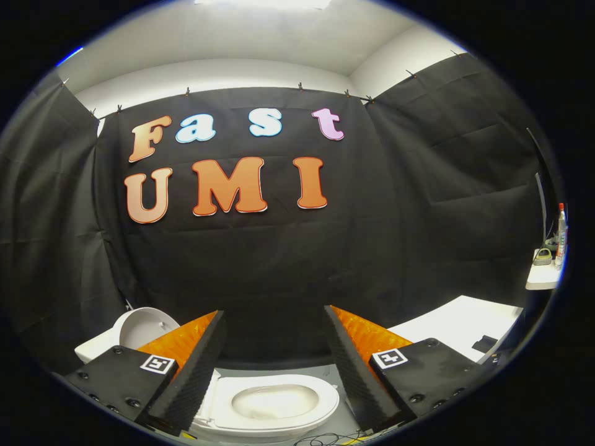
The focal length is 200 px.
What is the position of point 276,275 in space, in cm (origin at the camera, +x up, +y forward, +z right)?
(-32.9, 106.1, -10.8)

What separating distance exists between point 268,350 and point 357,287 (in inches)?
28.57

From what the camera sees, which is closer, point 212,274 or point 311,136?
point 212,274

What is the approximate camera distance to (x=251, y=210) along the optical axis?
1.06 meters

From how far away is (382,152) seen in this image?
51.40 inches

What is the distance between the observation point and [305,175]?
117.0 cm

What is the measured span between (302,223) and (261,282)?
43.1 cm

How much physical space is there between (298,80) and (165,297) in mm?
2181

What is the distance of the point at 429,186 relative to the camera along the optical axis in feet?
3.68

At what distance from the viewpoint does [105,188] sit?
33.10 inches

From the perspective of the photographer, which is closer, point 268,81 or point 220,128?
point 220,128

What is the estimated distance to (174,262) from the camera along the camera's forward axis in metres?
0.96

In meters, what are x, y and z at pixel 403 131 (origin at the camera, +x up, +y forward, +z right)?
(0.799, 1.238, 0.829)

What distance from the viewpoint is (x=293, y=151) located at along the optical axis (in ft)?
3.87

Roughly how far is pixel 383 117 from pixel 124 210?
2.03 metres

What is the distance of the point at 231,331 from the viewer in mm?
999
